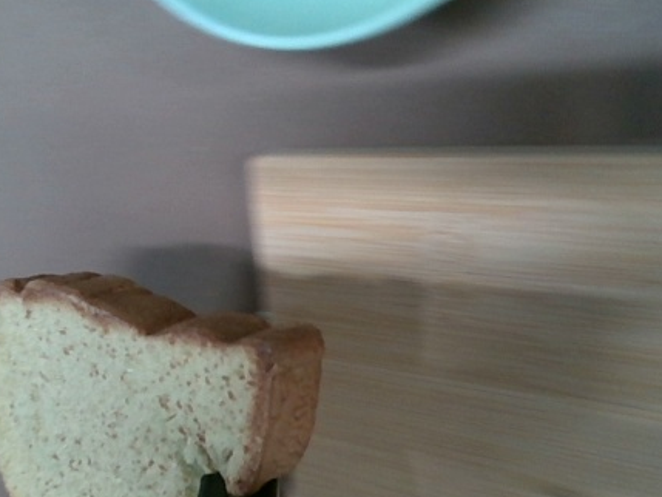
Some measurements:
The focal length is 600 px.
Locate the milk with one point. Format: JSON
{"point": null}
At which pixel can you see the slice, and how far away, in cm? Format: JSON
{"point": [130, 417], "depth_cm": 15.9}
